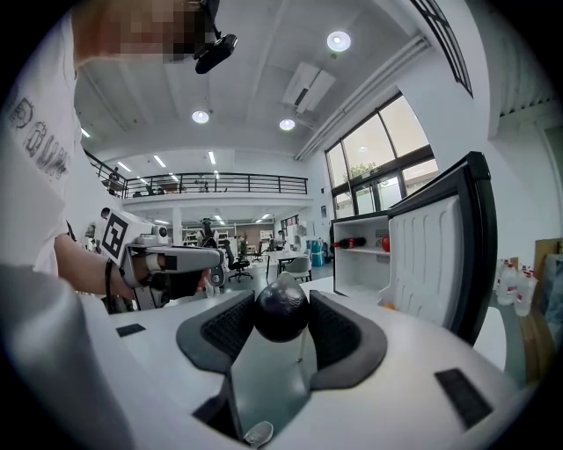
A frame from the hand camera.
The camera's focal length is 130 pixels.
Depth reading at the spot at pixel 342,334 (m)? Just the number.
0.06
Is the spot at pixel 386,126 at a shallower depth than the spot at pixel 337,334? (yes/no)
No.
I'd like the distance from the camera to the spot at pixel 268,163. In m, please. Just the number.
5.10
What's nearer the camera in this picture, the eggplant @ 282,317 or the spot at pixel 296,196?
eggplant @ 282,317
